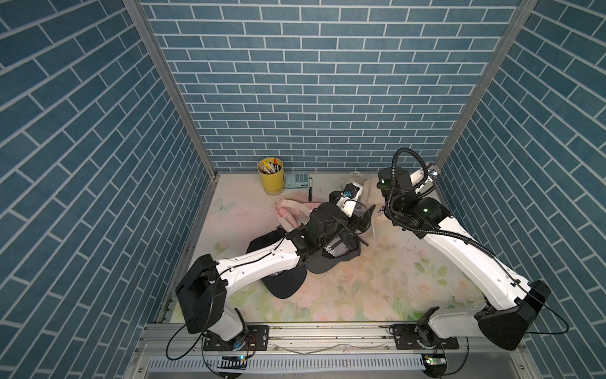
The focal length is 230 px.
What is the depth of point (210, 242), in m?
0.976
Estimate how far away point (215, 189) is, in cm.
117.9
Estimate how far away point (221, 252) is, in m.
0.951
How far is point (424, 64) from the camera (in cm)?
85.3
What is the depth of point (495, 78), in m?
0.864
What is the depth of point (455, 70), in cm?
87.5
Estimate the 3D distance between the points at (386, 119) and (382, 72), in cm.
21.2
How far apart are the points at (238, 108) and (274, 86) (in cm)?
19.0
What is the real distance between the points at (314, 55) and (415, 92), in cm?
43.2
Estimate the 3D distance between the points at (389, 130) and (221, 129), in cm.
77.5
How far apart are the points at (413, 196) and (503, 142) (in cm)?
54.9
